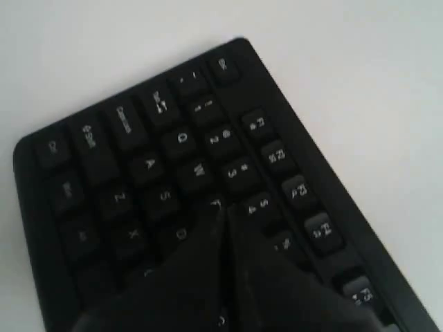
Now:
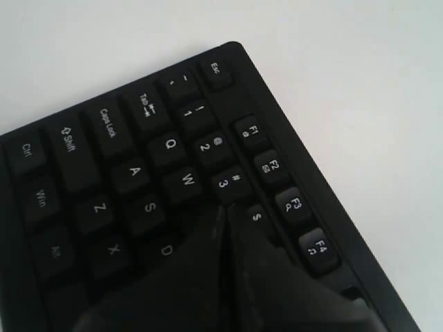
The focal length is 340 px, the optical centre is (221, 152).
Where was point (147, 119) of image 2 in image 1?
[160, 115]
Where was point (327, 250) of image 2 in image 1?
[332, 232]
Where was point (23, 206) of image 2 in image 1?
[51, 198]
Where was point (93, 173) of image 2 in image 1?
[113, 166]
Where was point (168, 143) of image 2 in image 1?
[180, 137]
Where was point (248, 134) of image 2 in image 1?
[255, 126]
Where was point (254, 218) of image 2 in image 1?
[261, 204]
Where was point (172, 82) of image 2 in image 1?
[181, 80]
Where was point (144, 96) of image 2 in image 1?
[156, 94]
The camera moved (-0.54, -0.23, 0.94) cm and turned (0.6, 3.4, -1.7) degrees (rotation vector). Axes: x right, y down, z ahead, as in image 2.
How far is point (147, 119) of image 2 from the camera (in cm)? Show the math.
Same point in image 1: (160, 115)
Lens distortion: small
Without the rotation = (160, 115) rotated by (-0.6, -3.4, 1.7) degrees = (140, 116)
Shift in x = 140 − 147 = -7 px, too small to triangulate
Estimated depth ≈ 15.9 cm
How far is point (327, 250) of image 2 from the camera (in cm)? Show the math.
Same point in image 1: (332, 232)
Lens distortion: small
Without the rotation = (332, 232) rotated by (-0.6, -3.4, 1.7) degrees = (308, 237)
Shift in x = 308 − 327 = -19 px
Pixels from centre = 308 − 221 = 87 px
Depth = (focal length × move right − pixels from centre × move ahead) / shift = (340 × (-0.54) − 87 × 0.94) / (-19) = (-183.6 − 81.78) / (-19) = -265.38 / (-19) = 14.0 cm
